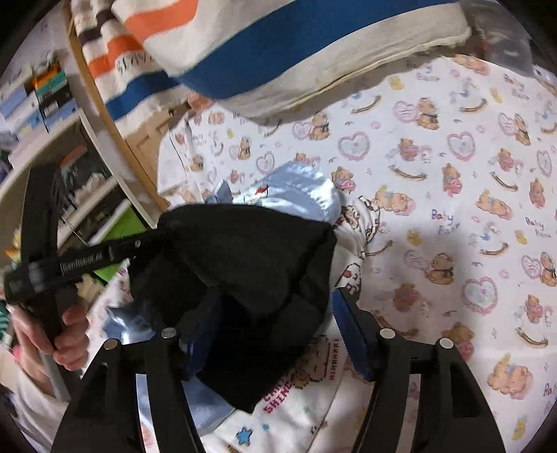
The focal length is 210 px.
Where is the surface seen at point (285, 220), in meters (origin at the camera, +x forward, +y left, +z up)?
(0.127, -0.004, 0.009)

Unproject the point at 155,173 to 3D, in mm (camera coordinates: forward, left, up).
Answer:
(1012, 684, 344)

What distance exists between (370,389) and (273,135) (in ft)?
0.986

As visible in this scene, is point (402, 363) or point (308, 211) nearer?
point (402, 363)

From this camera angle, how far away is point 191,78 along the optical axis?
19.0cm

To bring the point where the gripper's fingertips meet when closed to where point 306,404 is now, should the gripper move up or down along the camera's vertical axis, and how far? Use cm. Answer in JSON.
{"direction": "down", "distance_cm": 6.6}

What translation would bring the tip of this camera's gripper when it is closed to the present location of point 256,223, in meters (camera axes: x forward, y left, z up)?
(0.004, 0.015, 0.044)

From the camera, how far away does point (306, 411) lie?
9.6 centimetres

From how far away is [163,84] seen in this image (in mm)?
333

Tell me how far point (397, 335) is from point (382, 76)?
0.789ft

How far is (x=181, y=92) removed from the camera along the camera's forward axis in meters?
0.370

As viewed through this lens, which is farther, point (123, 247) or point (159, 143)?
point (159, 143)

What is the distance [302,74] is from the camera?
17.3 centimetres

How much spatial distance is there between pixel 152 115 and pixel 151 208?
2.970 feet

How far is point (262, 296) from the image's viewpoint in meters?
0.110

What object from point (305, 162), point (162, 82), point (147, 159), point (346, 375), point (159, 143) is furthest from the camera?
point (147, 159)

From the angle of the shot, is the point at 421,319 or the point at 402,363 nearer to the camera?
the point at 402,363

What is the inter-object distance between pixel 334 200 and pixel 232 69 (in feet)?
0.561

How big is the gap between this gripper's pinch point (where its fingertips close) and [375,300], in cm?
7.7

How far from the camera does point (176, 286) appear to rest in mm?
134

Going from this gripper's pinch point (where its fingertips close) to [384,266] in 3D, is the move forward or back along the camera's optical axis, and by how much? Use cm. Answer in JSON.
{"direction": "forward", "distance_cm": 4.1}

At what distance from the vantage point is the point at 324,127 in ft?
0.739

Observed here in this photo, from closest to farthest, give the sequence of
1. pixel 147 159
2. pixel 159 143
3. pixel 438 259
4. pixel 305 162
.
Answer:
pixel 438 259
pixel 305 162
pixel 159 143
pixel 147 159

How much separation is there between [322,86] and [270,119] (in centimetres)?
10.1

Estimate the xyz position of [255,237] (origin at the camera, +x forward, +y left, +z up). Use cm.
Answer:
(12.8, 1.4, -0.1)

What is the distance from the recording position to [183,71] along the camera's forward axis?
0.584 feet

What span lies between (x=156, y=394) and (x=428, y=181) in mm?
253
